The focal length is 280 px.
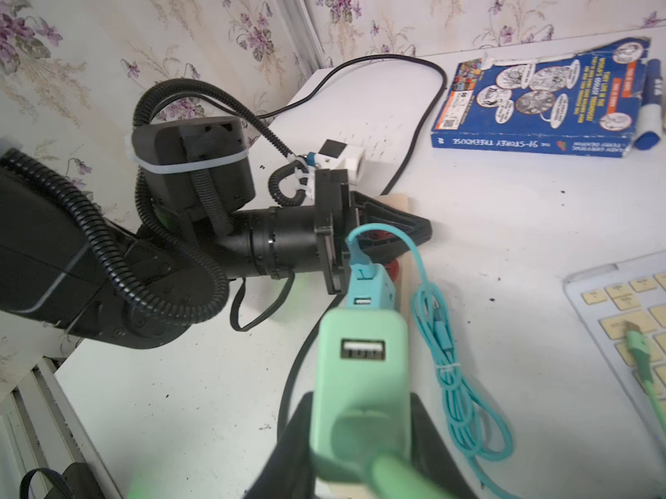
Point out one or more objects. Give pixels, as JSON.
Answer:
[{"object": "mint-green charger block", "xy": [360, 359]}]

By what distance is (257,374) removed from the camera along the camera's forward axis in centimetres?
28.7

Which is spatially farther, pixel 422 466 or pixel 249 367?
pixel 249 367

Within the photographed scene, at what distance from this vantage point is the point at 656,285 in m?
0.19

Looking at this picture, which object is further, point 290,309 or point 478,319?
point 290,309

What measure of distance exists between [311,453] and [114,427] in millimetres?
367

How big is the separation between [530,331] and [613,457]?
8.0cm

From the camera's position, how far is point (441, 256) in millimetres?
277

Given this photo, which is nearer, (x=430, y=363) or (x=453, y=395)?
(x=453, y=395)

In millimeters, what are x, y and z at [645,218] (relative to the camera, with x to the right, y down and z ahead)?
(269, -25, 219)

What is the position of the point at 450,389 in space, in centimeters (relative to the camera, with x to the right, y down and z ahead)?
(8.4, 9.3, 19.4)

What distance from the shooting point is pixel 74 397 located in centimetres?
37.3

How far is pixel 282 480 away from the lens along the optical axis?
0.204 feet

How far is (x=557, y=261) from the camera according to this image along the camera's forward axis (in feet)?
0.75

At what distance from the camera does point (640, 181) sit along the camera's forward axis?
0.24 m

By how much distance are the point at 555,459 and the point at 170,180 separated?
30.2 cm

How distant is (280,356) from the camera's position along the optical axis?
0.29 m

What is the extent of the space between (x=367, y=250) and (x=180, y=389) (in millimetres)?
251
